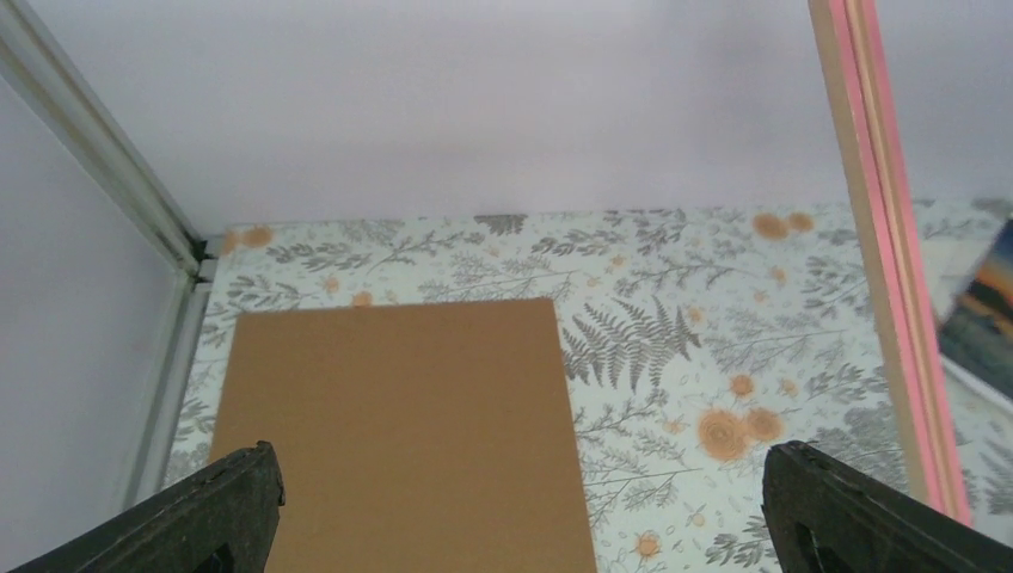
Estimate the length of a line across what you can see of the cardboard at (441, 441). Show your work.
True size ≈ 30.9 cm
Opposite edges: (211, 452), (573, 435)
Size in the image = √((573 - 211)² + (452 - 435)²) = 362 px
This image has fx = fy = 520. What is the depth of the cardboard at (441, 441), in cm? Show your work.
Distance from the camera = focal length × true size / size in the image = 520 × 30.9 / 362 = 44.4 cm
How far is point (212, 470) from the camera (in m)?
0.079
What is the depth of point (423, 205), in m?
0.557
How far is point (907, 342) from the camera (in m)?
0.295
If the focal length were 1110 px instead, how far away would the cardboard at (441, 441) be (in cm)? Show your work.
Distance from the camera = focal length × true size / size in the image = 1110 × 30.9 / 362 = 94.7 cm
